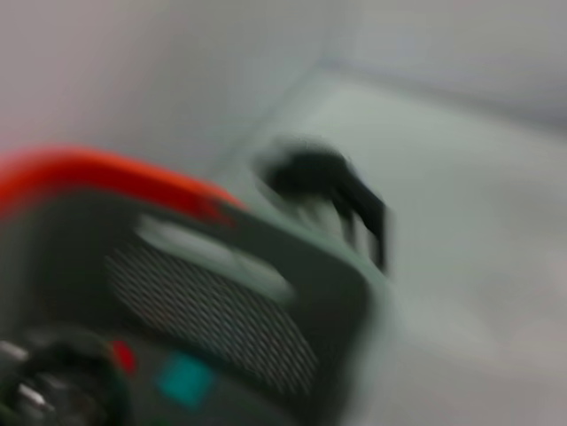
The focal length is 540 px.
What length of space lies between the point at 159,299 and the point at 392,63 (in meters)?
0.535

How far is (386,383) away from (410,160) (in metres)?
0.359

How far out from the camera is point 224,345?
1.393 feet

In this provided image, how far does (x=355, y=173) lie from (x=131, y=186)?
0.387 m

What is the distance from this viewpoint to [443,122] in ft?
2.645

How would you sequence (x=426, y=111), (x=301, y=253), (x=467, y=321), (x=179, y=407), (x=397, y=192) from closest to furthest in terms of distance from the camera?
(x=301, y=253), (x=179, y=407), (x=467, y=321), (x=397, y=192), (x=426, y=111)

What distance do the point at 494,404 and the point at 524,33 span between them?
467mm

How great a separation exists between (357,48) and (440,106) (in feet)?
0.489

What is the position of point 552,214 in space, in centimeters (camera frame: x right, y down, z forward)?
(33.5, -0.3, 66.5)

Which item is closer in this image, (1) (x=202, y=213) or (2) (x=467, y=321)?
(1) (x=202, y=213)

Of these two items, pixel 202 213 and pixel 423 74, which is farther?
pixel 423 74

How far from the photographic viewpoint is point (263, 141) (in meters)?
0.746

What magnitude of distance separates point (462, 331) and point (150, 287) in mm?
296

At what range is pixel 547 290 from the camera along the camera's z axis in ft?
1.851

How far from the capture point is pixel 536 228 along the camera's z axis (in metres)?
0.642

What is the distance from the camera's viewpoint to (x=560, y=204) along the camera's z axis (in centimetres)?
68.1

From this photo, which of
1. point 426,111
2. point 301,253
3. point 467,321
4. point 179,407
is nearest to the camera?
point 301,253

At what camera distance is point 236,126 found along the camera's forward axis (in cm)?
68.0

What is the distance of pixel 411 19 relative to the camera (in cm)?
74.3

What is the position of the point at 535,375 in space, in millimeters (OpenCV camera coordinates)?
(229, 142, 484)

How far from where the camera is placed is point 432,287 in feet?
1.834

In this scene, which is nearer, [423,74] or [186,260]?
[186,260]

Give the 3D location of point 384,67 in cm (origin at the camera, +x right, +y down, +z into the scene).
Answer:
(15.7, -22.1, 80.1)
